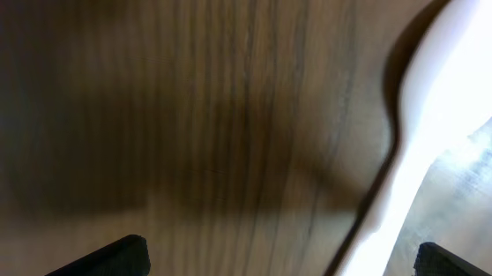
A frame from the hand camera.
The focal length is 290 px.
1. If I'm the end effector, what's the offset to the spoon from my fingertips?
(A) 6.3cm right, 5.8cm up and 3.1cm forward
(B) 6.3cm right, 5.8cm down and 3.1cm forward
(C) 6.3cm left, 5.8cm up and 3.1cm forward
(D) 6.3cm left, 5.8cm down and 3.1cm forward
(A)
